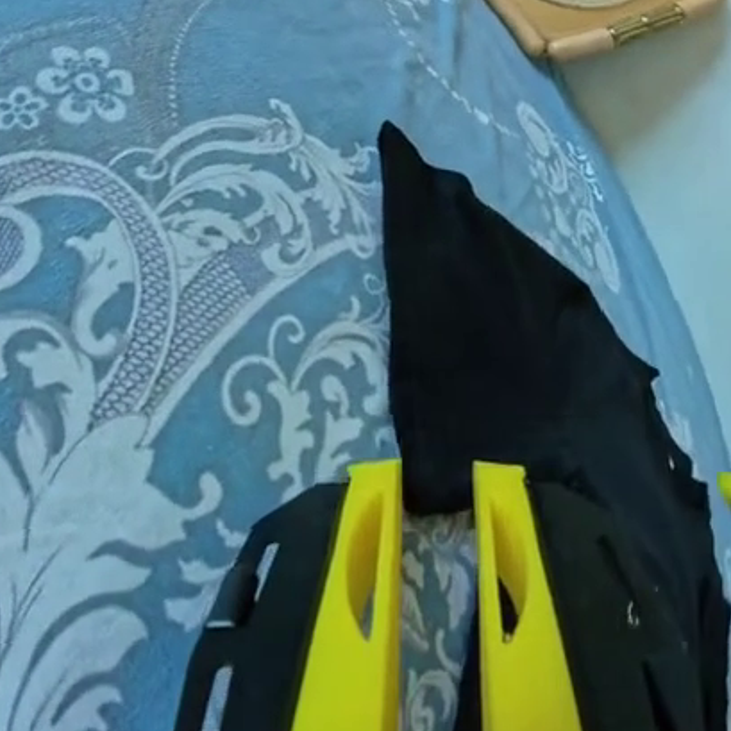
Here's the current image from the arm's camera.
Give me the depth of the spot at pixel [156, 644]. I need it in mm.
~151 mm
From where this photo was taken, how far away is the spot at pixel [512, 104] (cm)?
~67.0 cm
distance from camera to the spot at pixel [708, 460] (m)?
~0.913 m
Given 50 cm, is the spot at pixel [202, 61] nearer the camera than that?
Yes
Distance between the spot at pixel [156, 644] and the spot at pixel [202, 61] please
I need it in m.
~0.306 m
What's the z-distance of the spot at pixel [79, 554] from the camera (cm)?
~14.9 cm
